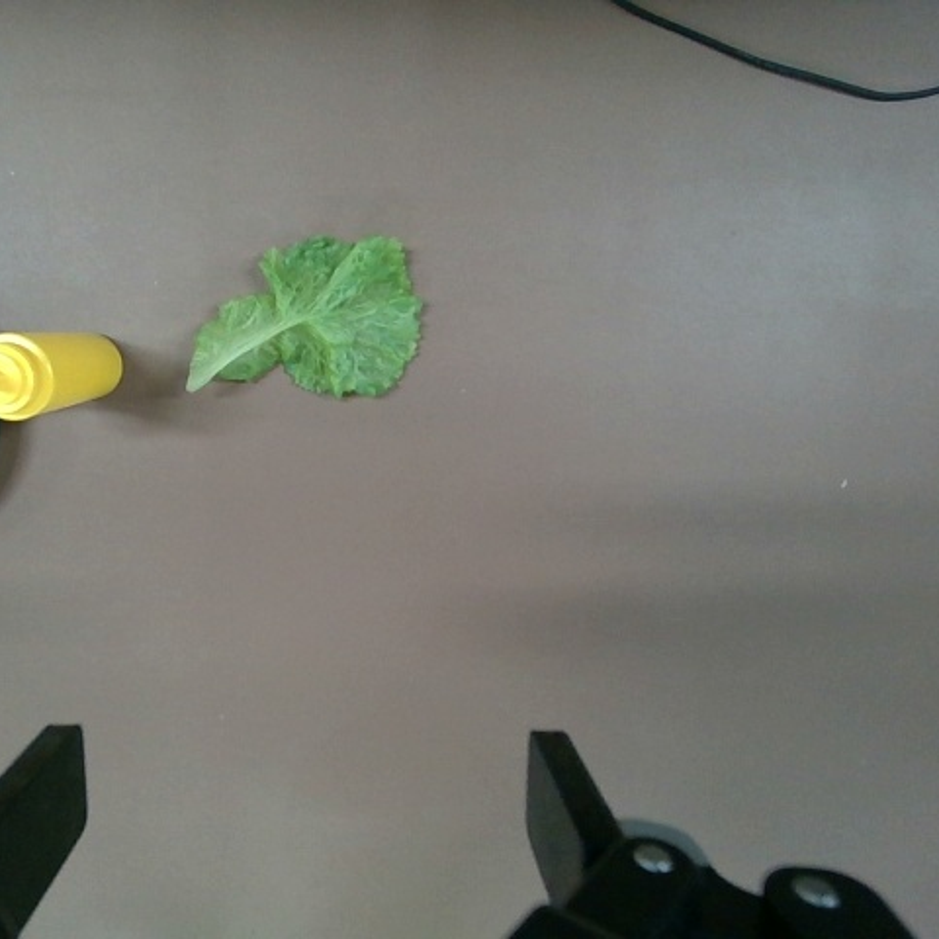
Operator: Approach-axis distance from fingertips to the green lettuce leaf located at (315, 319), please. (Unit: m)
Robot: Looks like 0.373 m.
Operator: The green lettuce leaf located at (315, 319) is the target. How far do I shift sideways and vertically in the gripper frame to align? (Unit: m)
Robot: Go 0.018 m left and 0.122 m up.
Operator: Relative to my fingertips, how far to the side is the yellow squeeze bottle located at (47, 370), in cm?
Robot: Around 16.1 cm left.
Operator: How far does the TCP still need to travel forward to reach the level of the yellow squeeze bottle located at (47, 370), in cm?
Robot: I'd say 26.7 cm.
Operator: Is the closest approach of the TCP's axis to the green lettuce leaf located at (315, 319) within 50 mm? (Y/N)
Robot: N
